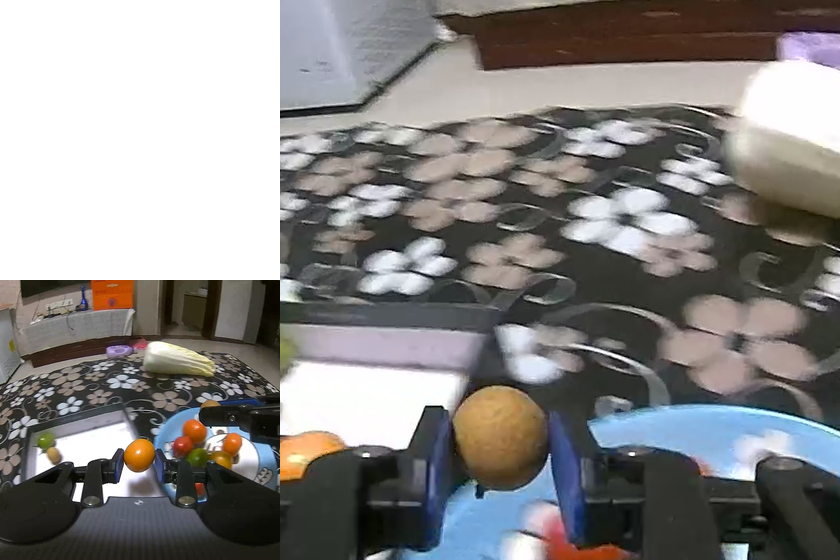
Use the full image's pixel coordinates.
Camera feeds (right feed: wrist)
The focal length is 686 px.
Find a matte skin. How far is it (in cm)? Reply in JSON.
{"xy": [500, 436], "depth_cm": 13.2}
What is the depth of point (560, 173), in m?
0.487
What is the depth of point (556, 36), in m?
1.830
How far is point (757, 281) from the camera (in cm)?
34.7
